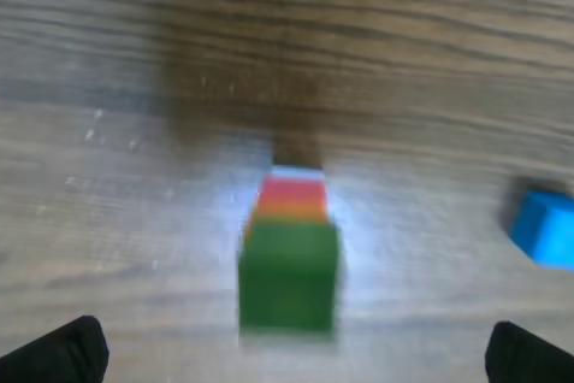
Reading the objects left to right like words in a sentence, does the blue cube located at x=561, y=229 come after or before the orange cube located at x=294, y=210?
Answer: after
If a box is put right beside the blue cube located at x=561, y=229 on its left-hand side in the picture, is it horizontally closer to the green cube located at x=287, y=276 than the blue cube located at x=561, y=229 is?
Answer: yes
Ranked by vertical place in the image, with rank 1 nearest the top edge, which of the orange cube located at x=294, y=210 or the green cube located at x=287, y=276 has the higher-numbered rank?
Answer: the green cube
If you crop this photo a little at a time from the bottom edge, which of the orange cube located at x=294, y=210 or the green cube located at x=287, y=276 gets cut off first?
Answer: the green cube
